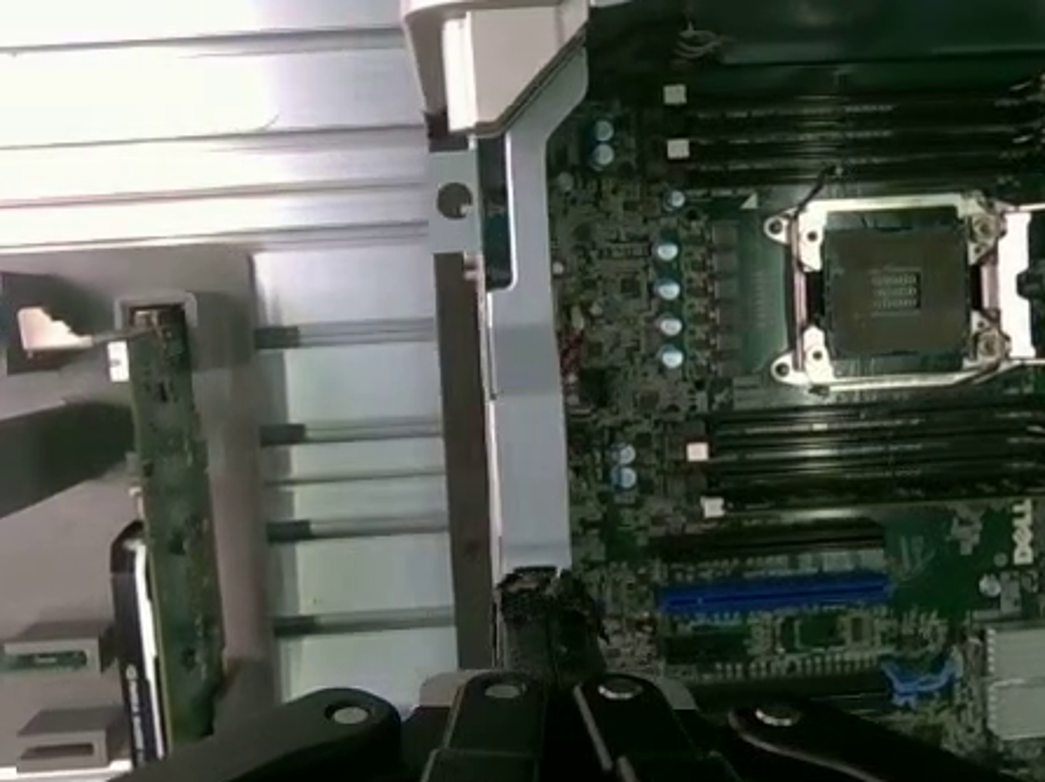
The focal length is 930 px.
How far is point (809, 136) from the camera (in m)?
0.359
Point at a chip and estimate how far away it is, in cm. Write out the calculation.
Position in the image: (896, 282)
Edges: (826, 293), (969, 288)
Apparent span = sqrt((969 - 826)^2 + (293 - 288)^2) = 143 px
Actual span ≈ 5.8 cm
Depth = focal length * actual span / apparent span = 930 * 5.8 / 143 = 37.7 cm
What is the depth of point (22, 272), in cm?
36.9
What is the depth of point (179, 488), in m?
0.322
